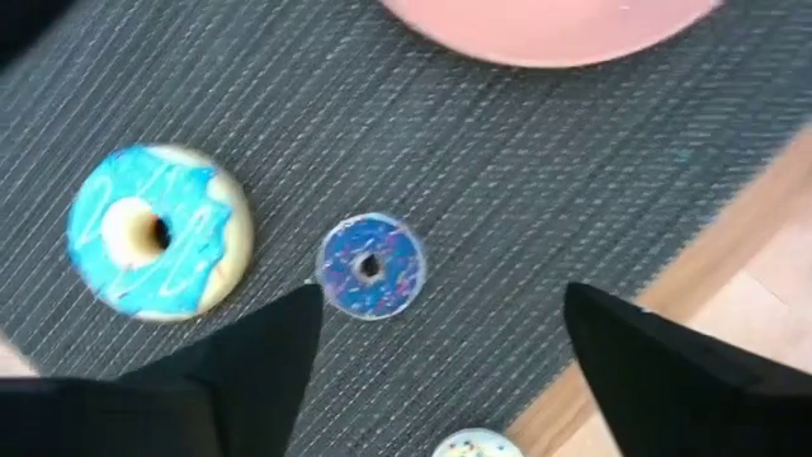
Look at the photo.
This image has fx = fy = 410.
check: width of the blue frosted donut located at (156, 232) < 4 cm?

No

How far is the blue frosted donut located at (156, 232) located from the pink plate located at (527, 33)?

Roughly 19.1 cm in a straight line.

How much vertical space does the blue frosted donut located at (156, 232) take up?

I'd say 2.9 cm.

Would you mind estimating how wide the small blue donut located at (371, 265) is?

It's about 4.9 cm across.

